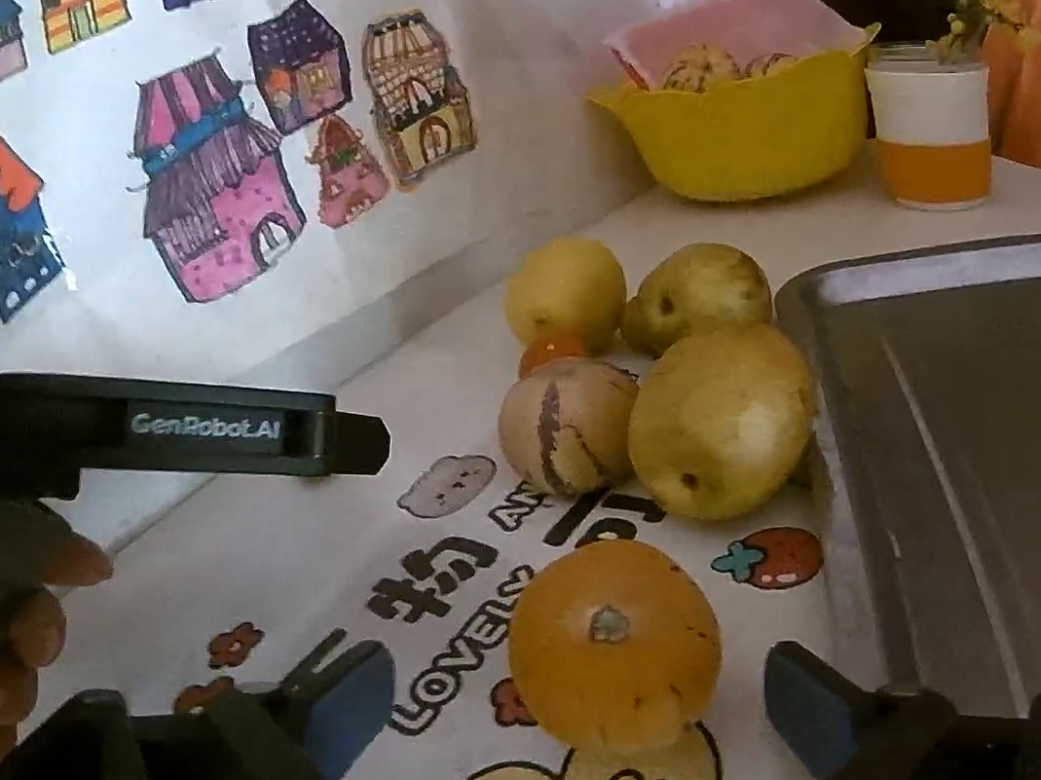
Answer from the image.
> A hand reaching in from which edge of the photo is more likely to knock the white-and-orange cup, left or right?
right
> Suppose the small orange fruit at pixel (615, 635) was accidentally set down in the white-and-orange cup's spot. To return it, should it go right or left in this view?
left
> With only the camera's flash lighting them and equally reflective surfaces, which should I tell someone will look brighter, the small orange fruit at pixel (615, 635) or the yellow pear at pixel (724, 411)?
the small orange fruit
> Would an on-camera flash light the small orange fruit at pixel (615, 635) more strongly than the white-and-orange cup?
yes
